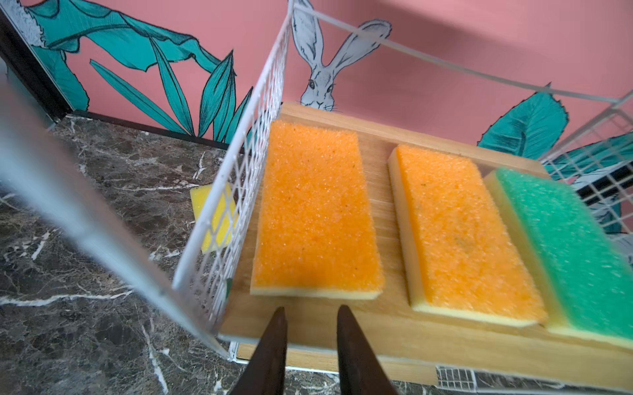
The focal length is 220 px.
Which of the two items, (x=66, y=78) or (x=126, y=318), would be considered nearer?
(x=126, y=318)

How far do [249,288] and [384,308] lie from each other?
7.6 centimetres

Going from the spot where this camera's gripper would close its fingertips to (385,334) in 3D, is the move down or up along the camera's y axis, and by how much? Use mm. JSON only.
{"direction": "down", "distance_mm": 22}

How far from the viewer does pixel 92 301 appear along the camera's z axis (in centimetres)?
30.0

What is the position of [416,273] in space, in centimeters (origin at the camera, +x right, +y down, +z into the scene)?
(6.1, 4.4, 12.7)

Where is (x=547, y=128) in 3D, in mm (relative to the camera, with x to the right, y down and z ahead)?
(466, -115, 436)

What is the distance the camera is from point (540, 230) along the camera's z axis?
0.505ft

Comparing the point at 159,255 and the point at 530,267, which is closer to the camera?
the point at 530,267

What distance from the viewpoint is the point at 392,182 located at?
18.1 centimetres

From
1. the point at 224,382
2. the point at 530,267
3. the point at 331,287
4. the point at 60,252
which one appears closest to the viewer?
the point at 331,287

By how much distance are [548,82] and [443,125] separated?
160 mm

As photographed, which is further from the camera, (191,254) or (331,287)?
(331,287)

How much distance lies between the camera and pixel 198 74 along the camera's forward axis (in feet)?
1.349

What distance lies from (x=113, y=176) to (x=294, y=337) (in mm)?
466

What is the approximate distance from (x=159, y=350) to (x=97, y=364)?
0.065m

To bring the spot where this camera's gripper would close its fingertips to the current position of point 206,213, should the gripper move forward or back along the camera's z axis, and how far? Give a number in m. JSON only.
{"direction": "back", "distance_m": 0.030}

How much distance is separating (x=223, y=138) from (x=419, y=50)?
0.425m

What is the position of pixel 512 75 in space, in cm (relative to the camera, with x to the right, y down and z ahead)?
(34.1, -18.3, 37.3)

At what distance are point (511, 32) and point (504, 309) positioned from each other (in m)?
0.403

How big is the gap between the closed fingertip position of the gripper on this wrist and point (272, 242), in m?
0.040

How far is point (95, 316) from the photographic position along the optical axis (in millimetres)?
292

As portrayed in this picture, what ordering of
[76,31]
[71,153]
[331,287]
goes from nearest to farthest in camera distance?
[331,287] → [76,31] → [71,153]

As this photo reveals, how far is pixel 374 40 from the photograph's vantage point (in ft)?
1.157

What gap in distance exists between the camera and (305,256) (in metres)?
0.117

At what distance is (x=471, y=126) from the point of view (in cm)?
45.0

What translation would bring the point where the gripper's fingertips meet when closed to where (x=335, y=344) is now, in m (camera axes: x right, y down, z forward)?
(0.012, 0.023, 0.018)

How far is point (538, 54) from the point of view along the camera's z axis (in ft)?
1.140
